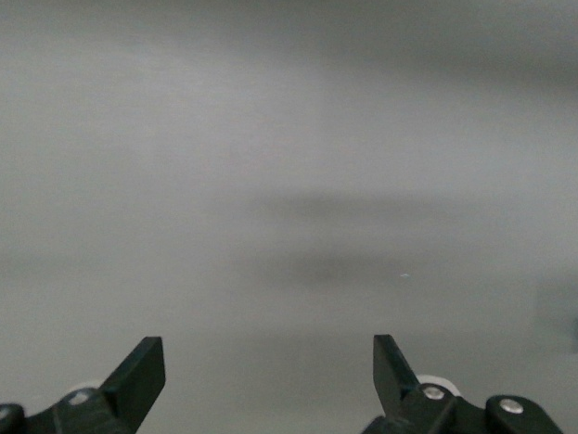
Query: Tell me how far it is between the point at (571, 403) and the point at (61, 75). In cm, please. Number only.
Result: 87.9
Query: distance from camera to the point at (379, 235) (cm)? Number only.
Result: 48.6
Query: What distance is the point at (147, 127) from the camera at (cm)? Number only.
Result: 43.1
